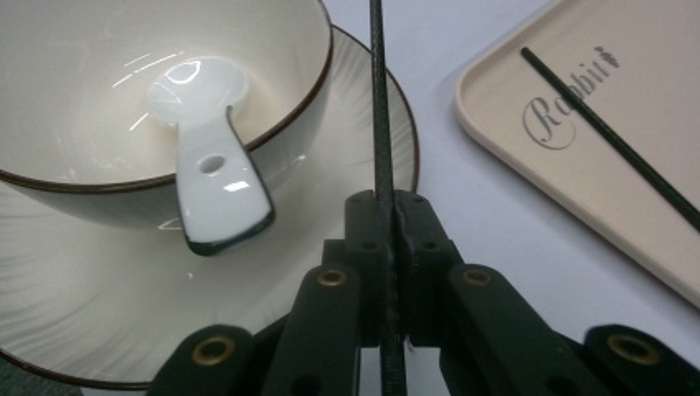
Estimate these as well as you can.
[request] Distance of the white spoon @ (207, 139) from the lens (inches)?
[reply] about 3.5 in
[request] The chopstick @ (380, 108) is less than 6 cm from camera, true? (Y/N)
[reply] N
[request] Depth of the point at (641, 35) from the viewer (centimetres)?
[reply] about 24.0 cm
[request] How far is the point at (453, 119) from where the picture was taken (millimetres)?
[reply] about 198 mm
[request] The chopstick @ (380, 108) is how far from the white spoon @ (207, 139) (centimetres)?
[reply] about 5.3 cm
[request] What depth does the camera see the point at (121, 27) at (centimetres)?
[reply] about 14.3 cm
